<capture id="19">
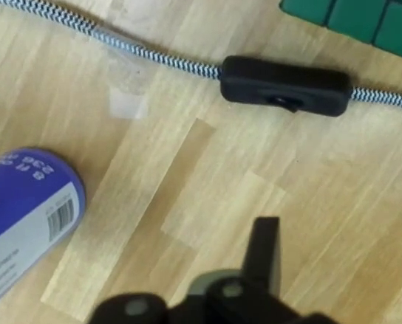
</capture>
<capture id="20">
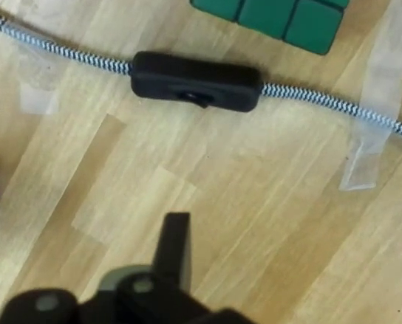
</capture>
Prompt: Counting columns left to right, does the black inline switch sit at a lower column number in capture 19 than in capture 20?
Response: No

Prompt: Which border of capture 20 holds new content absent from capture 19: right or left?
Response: Right

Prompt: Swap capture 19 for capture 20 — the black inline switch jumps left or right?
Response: Left

